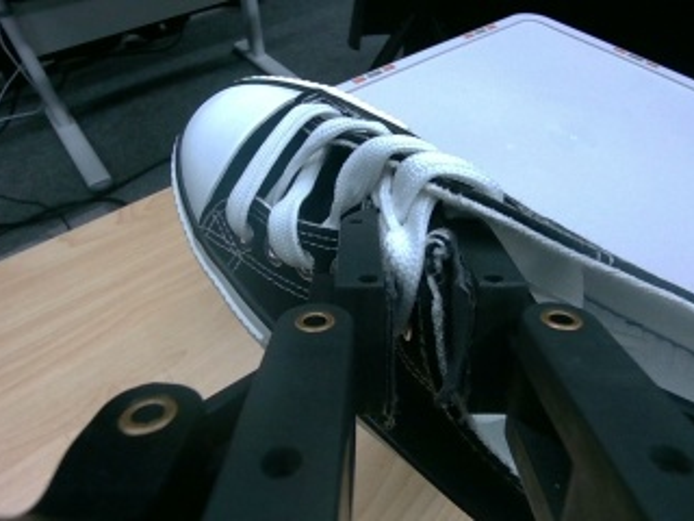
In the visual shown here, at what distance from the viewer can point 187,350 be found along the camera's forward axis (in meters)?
0.385

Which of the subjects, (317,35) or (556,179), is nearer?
(556,179)

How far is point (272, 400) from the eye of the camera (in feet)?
0.201

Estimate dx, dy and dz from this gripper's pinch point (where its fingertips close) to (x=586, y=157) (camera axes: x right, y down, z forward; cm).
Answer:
(12.5, -5.4, 15.2)

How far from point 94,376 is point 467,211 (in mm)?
358

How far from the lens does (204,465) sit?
6.3 cm

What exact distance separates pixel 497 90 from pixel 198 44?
2.059 meters

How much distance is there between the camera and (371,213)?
0.383 feet

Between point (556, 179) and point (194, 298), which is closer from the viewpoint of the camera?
point (556, 179)

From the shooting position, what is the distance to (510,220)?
0.345 feet

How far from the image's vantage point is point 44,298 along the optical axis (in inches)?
16.52

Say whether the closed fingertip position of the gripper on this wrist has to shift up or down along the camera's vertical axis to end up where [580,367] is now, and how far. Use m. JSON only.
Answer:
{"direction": "down", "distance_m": 0.019}

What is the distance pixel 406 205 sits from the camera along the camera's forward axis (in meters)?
0.114

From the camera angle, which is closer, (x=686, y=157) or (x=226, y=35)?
(x=686, y=157)

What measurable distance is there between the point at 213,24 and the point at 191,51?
0.771 ft

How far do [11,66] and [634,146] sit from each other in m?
2.160

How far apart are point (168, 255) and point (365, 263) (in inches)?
15.54

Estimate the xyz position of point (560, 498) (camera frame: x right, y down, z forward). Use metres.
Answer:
(0.030, 0.034, 0.064)

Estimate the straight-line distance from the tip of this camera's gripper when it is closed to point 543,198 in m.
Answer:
0.160

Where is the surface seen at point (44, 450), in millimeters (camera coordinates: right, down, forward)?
(-209, 132, 339)

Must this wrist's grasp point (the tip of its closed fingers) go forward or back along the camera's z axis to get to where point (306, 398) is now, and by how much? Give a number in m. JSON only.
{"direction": "back", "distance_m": 0.046}

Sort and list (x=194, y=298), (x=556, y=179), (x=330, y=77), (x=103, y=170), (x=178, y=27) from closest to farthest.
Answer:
(x=556, y=179) → (x=194, y=298) → (x=103, y=170) → (x=330, y=77) → (x=178, y=27)

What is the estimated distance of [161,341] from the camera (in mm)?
390

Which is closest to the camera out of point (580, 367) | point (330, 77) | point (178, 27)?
point (580, 367)

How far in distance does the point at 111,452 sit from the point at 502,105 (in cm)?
29.5

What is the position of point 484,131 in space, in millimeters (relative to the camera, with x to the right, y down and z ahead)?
(82, -77, 275)

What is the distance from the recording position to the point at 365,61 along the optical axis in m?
1.971
